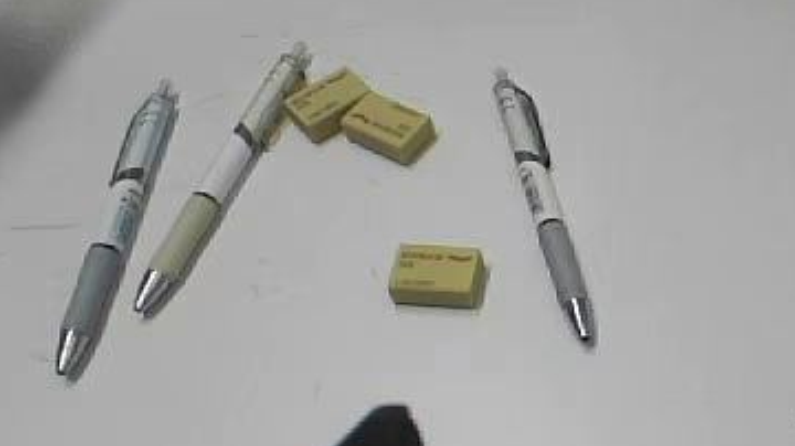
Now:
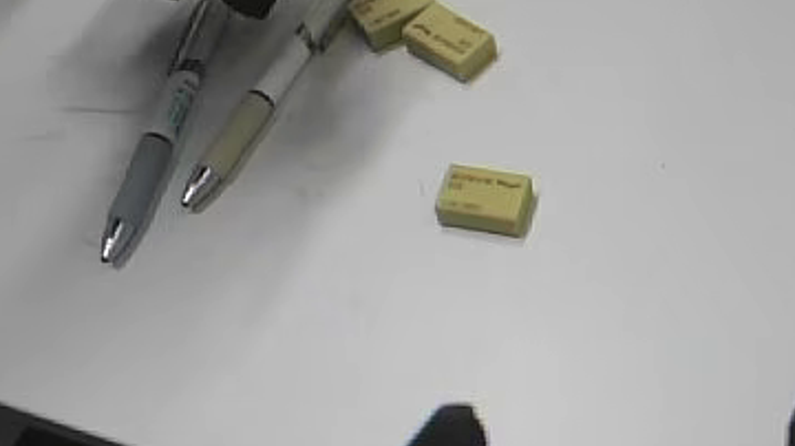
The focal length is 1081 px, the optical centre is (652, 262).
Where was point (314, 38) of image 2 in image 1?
[254, 136]
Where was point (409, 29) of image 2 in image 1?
[348, 119]
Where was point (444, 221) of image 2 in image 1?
[398, 301]
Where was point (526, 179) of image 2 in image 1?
[476, 252]
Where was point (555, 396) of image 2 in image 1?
out of view
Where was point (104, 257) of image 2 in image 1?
[60, 370]
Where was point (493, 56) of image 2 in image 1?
[432, 137]
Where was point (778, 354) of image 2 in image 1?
[738, 395]
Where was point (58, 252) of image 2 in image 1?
[11, 371]
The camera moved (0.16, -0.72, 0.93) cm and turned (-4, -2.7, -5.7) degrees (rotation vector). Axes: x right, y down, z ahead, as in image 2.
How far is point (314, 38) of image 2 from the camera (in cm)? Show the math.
Match in image 1: (254, 136)
Lens distortion: small
Without the rotation = (254, 136) rotated by (4, 2.7, 5.7) degrees = (325, 25)
Disparity in y = 25 - 38 = -13 px
Pixels from centre = 25 - 262 = -237 px
Depth = (focal length * move down - pixels from centre * move ahead) / disparity = (1081 * (-0.72) - (-237) * 0.93) / (-13) = (-778.32 - (-220.41)) / (-13) = -557.91 / (-13) = 42.9 cm
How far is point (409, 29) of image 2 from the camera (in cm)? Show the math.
Match in image 1: (348, 119)
Lens distortion: small
Without the rotation = (348, 119) rotated by (4, 2.7, 5.7) degrees = (418, 16)
Disparity in y = 16 - 29 = -13 px
Pixels from centre = 16 - 262 = -246 px
Depth = (focal length * move down - pixels from centre * move ahead) / disparity = (1081 * (-0.72) - (-246) * 0.93) / (-13) = (-778.32 - (-228.78)) / (-13) = -549.54 / (-13) = 42.3 cm
